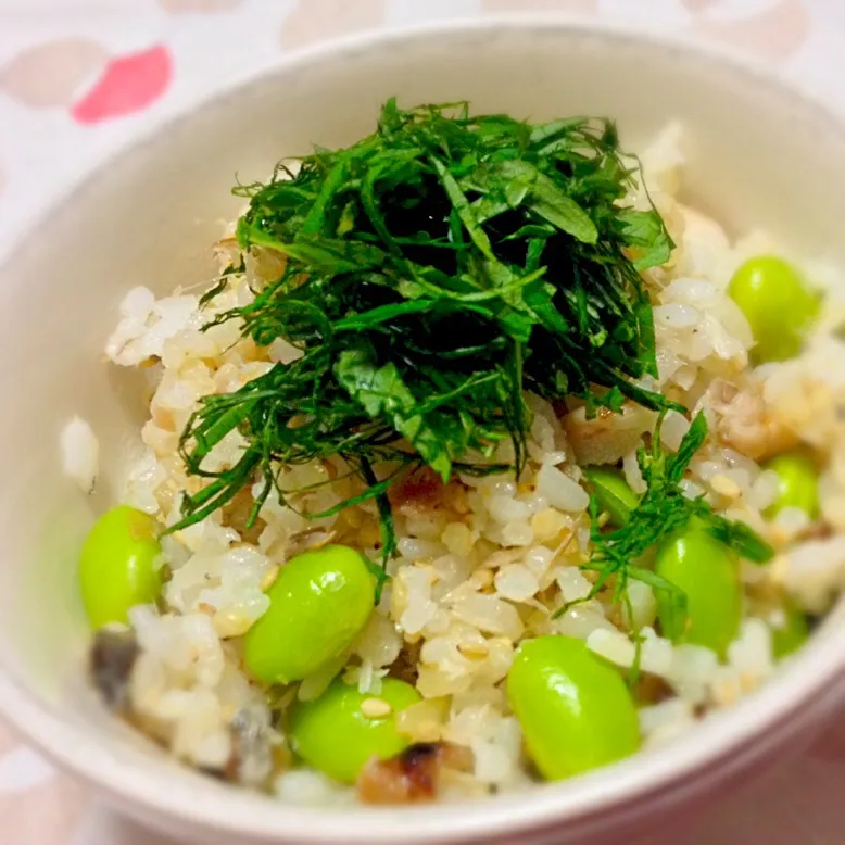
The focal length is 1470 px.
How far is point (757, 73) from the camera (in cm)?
18.9
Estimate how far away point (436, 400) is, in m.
0.160
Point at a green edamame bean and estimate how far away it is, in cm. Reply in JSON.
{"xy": [570, 707], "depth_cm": 14.8}
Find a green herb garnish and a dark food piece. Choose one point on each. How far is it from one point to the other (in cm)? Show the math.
Green herb garnish: at (437, 300), depth: about 16.2 cm
Dark food piece: at (412, 773), depth: about 14.7 cm
Gap across the image: about 4.9 cm
Depth gap = 16.2 - 14.7 = 1.5 cm
Straight-line distance = sqrt(gap across the image^2 + depth gap^2) = sqrt(4.9^2 + 1.5^2) = 5.1 cm
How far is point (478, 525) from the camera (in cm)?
16.7
